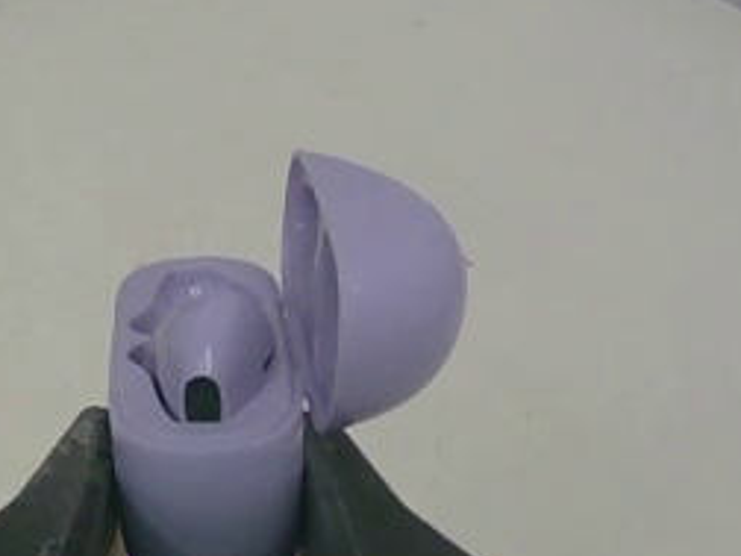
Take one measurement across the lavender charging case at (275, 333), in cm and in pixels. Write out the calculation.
Physical size ≈ 4.8 cm
Opposite edges: (124, 534), (391, 180)
Size in the image = √((391 − 124)² + (534 − 180)²) = 443 px
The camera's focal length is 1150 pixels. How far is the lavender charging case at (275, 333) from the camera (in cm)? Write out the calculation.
Distance = focal length × physical size / size in the image = 1150 × 4.8 / 443 = 12.5 cm
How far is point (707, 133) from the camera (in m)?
0.514
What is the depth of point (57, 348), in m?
0.367
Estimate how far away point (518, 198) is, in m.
0.459
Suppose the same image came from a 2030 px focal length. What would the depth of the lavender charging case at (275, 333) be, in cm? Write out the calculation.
Distance = focal length × physical size / size in the image = 2030 × 4.8 / 443 = 22.0 cm
